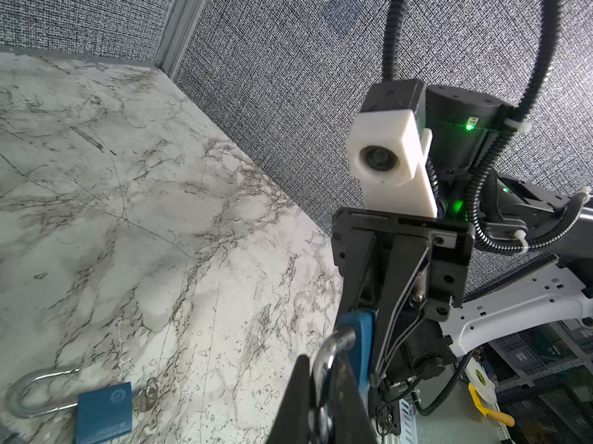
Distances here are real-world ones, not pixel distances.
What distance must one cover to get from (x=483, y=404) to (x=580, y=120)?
0.664 m

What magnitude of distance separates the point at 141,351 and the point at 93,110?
0.355 metres

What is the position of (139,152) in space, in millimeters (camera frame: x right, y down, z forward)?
(-246, -101, 420)

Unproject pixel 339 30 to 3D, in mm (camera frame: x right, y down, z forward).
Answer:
(94, -381, 532)

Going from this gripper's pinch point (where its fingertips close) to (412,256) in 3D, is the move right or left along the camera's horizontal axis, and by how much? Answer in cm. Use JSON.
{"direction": "right", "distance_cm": 6.4}

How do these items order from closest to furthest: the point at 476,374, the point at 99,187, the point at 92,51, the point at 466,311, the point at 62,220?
1. the point at 62,220
2. the point at 99,187
3. the point at 466,311
4. the point at 92,51
5. the point at 476,374

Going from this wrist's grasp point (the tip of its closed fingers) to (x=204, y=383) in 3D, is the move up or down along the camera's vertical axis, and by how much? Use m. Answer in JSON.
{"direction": "down", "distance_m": 0.113}

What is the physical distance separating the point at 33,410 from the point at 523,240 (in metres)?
0.418

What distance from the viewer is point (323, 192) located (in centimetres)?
68.5

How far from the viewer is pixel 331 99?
58.9cm

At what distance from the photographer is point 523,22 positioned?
43.8 centimetres

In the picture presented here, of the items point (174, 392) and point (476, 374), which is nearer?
point (174, 392)

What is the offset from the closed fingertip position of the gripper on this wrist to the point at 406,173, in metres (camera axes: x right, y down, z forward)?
(0.051, -0.077, 0.035)

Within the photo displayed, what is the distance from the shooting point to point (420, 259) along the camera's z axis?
14.4cm

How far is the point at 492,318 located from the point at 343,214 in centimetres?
33.2

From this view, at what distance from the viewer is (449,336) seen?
1.203 feet

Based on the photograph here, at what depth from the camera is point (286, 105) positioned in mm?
624

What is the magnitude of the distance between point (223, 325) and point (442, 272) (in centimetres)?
27.3

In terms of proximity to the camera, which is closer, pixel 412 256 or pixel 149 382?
pixel 412 256

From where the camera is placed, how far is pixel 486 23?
1.493ft

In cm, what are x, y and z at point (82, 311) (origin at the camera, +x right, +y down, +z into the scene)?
(-20.3, 8.0, 25.6)

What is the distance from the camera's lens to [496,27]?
453 mm

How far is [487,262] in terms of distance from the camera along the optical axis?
2.078 feet

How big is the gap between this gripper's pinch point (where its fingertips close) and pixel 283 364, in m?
0.291

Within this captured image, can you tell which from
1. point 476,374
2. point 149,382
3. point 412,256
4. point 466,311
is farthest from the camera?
point 476,374

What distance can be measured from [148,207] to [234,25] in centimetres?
46.2

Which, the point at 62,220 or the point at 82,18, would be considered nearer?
the point at 62,220
